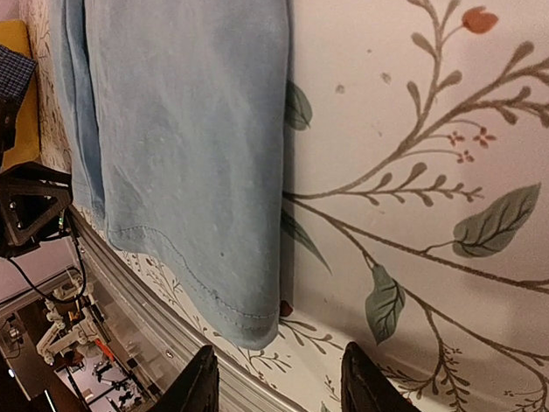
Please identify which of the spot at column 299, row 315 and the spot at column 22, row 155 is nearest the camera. the spot at column 299, row 315
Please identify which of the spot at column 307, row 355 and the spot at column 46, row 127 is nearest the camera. the spot at column 307, row 355
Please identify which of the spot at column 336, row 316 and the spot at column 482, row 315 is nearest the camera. the spot at column 482, row 315
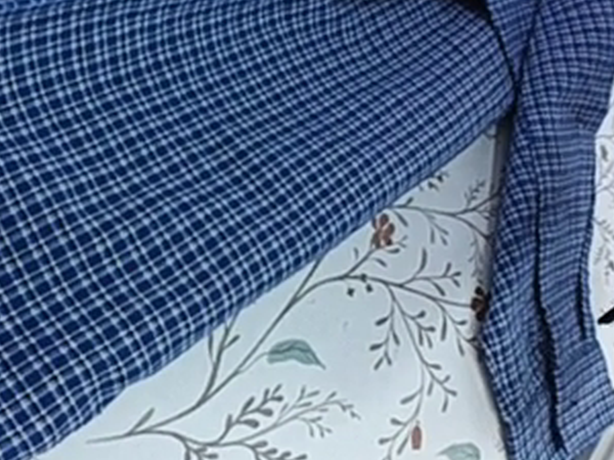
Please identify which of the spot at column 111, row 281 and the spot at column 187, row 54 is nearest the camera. the spot at column 111, row 281
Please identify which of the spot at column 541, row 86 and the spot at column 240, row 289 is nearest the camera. the spot at column 240, row 289
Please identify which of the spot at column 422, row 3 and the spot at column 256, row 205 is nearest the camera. the spot at column 256, row 205
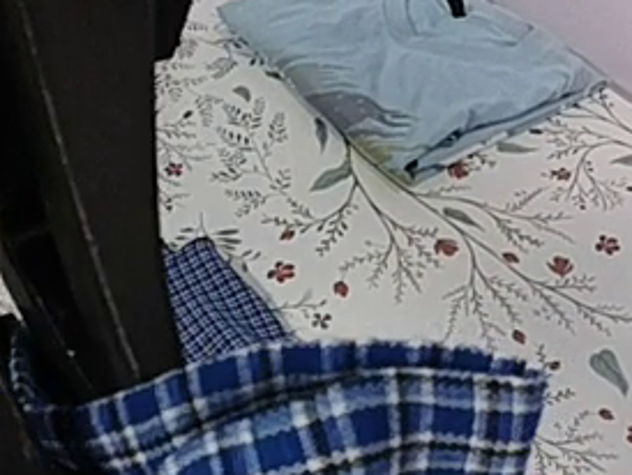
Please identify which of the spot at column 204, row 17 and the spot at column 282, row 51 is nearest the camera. the spot at column 282, row 51
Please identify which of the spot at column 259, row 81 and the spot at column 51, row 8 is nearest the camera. the spot at column 51, row 8
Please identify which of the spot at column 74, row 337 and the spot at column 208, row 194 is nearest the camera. the spot at column 74, row 337
